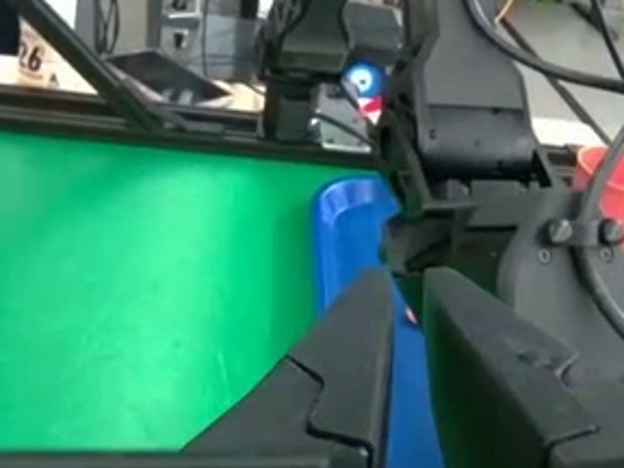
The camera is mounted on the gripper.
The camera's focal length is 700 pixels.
[request] How far is the spot at (395, 98) to the spot at (165, 222) in centimetres? Return JSON.
[reply] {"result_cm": 34.8}
[request] Estimate how far from the lens the spot at (165, 222) is. (in centimetres) Return JSON.
[reply] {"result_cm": 60.6}
[request] Measure the spot at (343, 170) to the spot at (128, 250), straight line. (in centimetres) Return JSON.
[reply] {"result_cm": 24.1}
[request] Does the camera see the spot at (378, 375) from a shorter distance than the spot at (343, 170)? Return JSON.
[reply] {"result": true}
[request] Depth of the spot at (473, 254) from the viewer in centimetres? Return JSON.
[reply] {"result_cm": 25.9}
